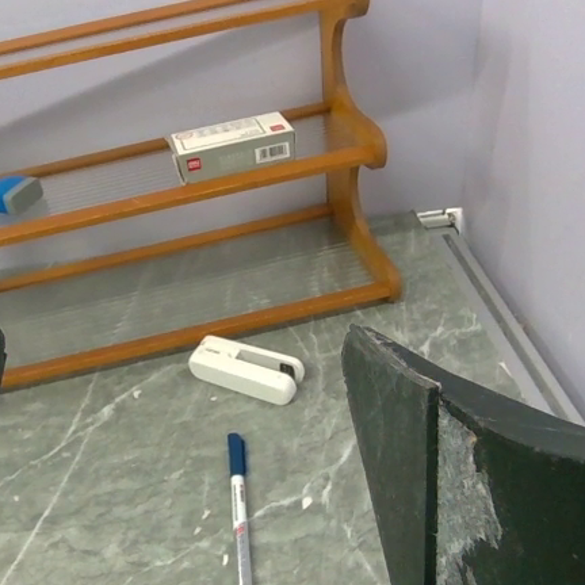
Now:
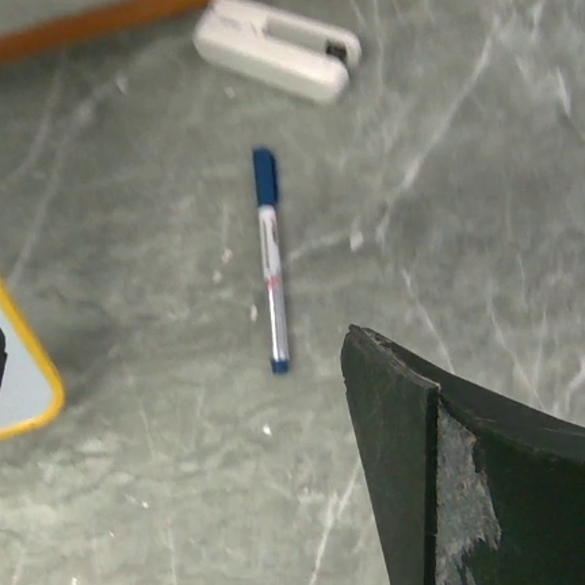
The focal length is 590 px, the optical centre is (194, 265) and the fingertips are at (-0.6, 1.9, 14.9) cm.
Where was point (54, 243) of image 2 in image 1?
[71, 504]
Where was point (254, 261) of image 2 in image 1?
[227, 518]
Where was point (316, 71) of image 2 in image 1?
[272, 381]
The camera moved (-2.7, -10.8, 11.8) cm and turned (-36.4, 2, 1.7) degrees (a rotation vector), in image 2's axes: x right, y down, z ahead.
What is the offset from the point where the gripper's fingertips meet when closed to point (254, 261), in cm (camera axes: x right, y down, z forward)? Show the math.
Match in image 1: (227, 518)
Lens distortion: small
With the camera's turn undone = (227, 518) rotated by (36.4, -2, -1.7) degrees = (206, 126)
Parallax in y = 126 - 261 = -135 px
Pixels from centre = 126 - 265 = -139 px
Depth = (focal length * move down - pixels from centre * move ahead) / parallax = (590 * (-10.8) - (-139) * 11.8) / (-135) = (-6372 - (-1640.2)) / (-135) = -4731.8 / (-135) = 35.1 cm
Right of the camera = (x - centre x) * depth / focal length = (254 - 194) * 35.1 / 590 = 3.6 cm
Down from the camera = (y - centre y) * depth / focal length = (261 - 265) * 35.1 / 590 = -0.2 cm
Offset = (right, down, depth) - fingertips = (3.6, -0.2, 35.1) - (-0.6, 1.9, 14.9) = (4.2, -2.1, 20.2) cm
Between the fingers? no
